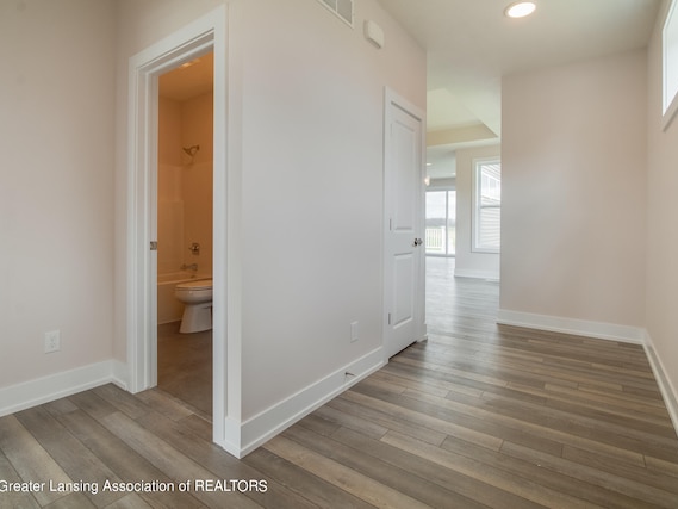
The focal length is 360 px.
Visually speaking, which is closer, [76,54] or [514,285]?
[76,54]

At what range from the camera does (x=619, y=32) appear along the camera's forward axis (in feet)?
9.56

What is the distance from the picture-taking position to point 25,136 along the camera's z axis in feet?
6.61

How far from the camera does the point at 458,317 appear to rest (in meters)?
4.13

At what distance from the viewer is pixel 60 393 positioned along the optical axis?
84.3 inches

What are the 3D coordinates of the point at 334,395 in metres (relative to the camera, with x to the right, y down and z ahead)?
(-0.03, 0.85, 2.14)

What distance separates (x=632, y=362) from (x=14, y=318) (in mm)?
4143

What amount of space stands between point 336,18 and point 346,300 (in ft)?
5.61

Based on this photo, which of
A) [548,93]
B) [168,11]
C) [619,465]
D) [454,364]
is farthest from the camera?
[548,93]

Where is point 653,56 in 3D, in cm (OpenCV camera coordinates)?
(253, -159, 285)

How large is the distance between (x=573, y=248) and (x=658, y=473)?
248 cm

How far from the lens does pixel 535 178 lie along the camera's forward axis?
3704 mm

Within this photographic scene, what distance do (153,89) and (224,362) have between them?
1.77m

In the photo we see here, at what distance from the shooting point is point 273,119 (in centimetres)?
173

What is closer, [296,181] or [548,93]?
[296,181]

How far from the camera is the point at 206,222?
14.1 feet

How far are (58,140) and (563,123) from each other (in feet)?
13.7

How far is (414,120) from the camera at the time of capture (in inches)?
120

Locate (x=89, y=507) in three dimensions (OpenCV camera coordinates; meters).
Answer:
(-0.90, 0.91, 1.29)

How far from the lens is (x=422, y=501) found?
1.32 m

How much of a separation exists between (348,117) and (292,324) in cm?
133

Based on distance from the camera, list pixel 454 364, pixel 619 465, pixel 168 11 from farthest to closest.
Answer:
pixel 454 364 > pixel 168 11 > pixel 619 465

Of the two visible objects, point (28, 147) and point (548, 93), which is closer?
point (28, 147)
